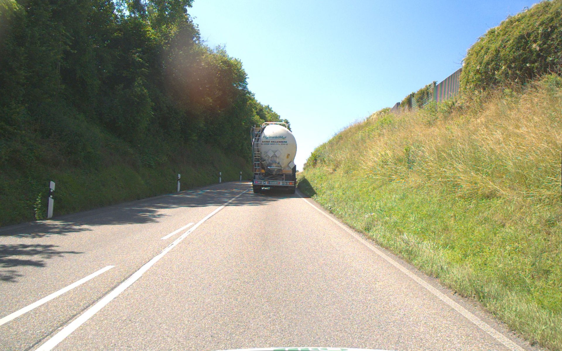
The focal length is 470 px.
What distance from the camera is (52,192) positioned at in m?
15.8

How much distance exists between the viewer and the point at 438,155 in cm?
1503

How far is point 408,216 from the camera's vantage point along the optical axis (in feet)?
40.6

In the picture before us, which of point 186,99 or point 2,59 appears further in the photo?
point 186,99

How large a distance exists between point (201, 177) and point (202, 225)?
1030 inches

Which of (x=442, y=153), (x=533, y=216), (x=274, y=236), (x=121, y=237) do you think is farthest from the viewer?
(x=442, y=153)

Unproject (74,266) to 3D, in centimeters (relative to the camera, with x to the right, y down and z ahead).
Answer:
(-328, 139, 732)

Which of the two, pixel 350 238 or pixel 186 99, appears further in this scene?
pixel 186 99

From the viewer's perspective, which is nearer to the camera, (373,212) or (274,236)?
(274,236)

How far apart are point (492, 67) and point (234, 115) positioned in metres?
36.5

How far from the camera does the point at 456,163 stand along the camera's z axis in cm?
1353

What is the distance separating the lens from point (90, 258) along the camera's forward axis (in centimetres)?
812

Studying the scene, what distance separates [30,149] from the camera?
1595 cm

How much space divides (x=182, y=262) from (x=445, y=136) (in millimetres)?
11919

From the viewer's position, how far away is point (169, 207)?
58.7 ft

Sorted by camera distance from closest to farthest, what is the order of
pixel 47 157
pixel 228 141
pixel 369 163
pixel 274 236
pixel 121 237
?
pixel 121 237 < pixel 274 236 < pixel 47 157 < pixel 369 163 < pixel 228 141

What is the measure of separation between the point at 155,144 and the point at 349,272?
25.3 m

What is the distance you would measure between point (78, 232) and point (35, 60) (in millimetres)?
10184

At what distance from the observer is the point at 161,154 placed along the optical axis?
30.4 metres

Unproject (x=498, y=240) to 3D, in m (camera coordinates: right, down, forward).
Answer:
(3.72, 1.14, 8.27)

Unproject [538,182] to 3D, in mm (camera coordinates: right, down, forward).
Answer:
(4840, 178, 9050)

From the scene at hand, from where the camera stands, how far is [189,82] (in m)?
35.5

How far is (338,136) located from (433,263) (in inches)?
1156
